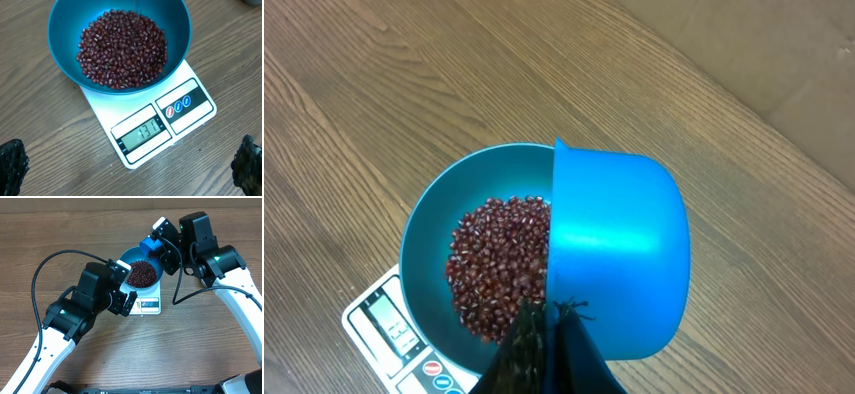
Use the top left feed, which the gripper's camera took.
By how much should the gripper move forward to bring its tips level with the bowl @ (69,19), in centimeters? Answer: 22.8 centimeters
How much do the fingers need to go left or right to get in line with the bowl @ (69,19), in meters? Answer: 0.087 meters left
